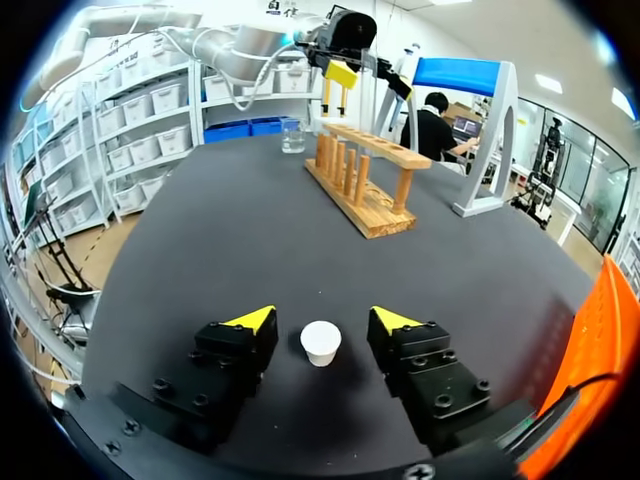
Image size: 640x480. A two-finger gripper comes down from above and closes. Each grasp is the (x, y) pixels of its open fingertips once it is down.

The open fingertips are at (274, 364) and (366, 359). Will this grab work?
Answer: Yes

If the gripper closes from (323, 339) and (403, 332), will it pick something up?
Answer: No

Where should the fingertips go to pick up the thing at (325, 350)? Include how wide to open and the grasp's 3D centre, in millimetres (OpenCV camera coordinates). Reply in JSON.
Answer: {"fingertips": [[285, 350], [353, 349]], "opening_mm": 41, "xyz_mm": [-3, 71, 113]}

